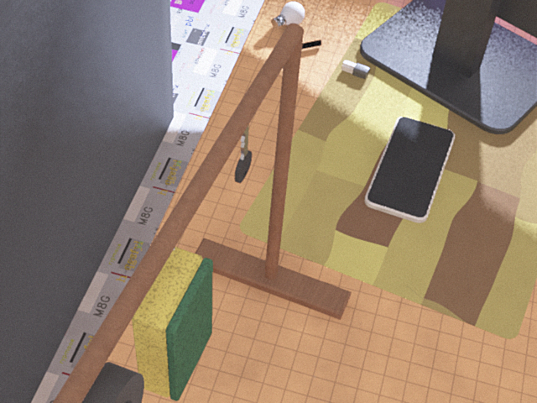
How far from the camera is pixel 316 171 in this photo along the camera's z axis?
101.6 cm

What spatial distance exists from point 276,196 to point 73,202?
0.739 meters

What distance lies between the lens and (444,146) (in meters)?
1.039

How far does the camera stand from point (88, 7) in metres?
1.330

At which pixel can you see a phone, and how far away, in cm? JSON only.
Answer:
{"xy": [410, 170], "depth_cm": 101.4}

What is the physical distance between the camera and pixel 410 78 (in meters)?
1.105

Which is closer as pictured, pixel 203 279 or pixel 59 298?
pixel 203 279

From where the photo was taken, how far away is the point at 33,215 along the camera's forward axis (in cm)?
132.3

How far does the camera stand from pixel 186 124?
1.938m

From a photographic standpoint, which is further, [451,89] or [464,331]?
[451,89]

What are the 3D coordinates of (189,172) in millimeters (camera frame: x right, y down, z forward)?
(-87, -32, 1005)

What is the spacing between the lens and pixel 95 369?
483mm

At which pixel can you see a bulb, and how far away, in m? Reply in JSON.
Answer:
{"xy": [289, 15], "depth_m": 1.149}

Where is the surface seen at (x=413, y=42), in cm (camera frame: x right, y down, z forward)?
(18.1, -19.9, 114.8)

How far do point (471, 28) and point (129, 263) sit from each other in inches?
34.14

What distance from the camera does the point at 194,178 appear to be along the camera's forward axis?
0.568 metres

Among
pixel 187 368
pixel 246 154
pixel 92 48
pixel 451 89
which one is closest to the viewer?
pixel 187 368

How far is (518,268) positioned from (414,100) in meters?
0.255

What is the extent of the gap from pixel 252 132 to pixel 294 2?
0.679 feet
